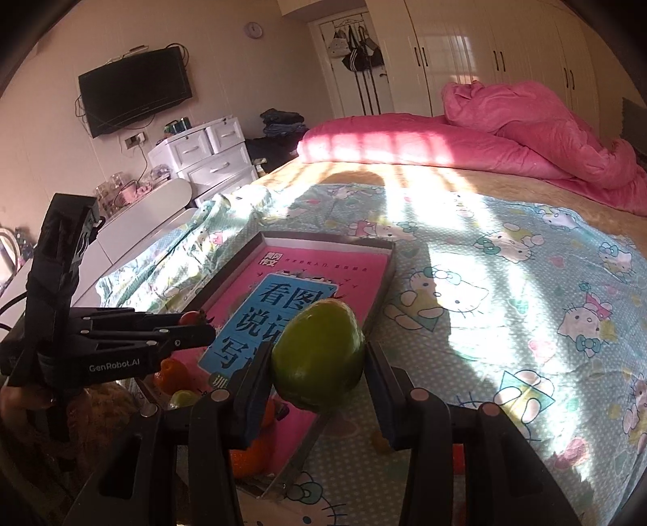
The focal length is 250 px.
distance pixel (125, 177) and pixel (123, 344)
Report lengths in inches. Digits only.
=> 59.5
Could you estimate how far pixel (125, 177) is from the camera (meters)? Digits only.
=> 1.018
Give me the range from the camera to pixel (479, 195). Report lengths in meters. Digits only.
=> 0.404
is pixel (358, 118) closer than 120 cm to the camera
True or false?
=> true
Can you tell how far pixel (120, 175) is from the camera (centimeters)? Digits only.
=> 98.7
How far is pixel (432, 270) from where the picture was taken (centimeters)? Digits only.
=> 29.0
